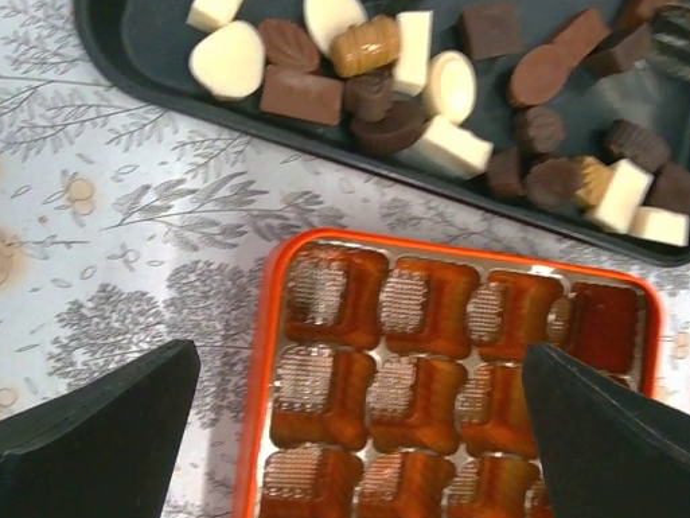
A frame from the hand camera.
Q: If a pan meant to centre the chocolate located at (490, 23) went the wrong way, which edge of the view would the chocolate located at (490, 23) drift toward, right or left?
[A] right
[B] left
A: A
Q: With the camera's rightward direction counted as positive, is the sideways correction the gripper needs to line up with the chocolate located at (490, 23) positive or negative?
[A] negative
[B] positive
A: B
